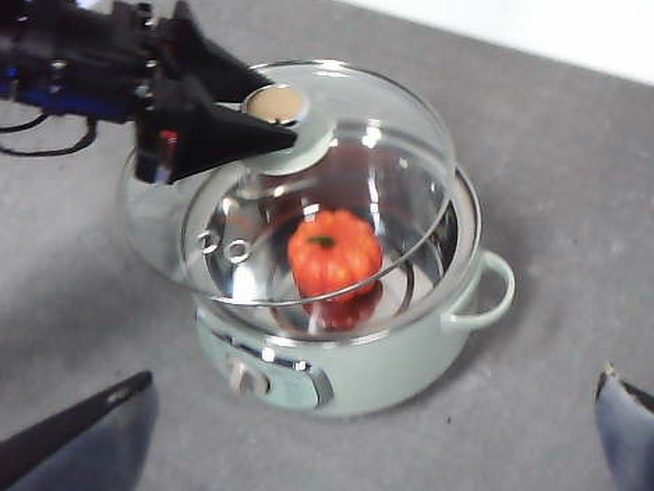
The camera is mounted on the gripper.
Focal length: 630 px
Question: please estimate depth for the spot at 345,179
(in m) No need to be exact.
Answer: 0.58

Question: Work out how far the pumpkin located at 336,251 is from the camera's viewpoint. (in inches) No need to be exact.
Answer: 20

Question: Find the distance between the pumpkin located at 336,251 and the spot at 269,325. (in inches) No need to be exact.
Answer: 4

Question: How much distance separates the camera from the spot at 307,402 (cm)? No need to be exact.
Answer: 47

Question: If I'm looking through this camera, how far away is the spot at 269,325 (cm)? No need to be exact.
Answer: 44

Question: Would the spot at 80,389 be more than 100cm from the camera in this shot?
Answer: no

